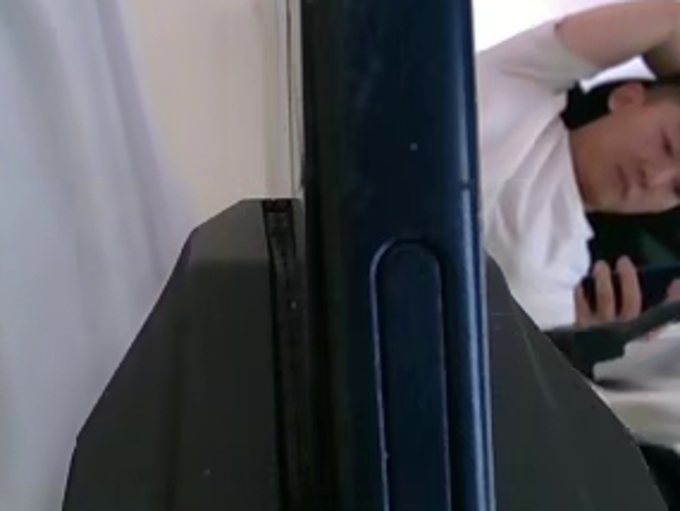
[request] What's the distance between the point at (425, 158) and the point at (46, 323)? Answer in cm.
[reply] 15.7 centimetres
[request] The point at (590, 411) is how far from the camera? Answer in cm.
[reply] 7.4 centimetres
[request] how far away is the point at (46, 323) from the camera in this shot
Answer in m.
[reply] 0.198 metres
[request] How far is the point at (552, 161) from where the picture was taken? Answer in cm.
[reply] 110.1 centimetres
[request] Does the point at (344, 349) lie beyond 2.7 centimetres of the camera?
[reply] yes
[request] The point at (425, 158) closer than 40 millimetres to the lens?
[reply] no
